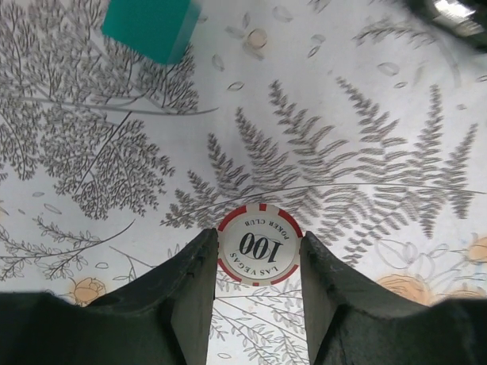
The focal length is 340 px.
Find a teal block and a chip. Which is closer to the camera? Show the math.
Teal block: at (150, 24), depth ≈ 11.9 cm
Chip: at (259, 230), depth ≈ 14.7 cm
Compare the depths: 11.9 < 14.7
Closer: teal block
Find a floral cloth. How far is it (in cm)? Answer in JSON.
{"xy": [327, 113], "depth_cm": 15.6}
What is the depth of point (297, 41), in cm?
14.5
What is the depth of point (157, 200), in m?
0.172
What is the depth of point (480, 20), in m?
0.110
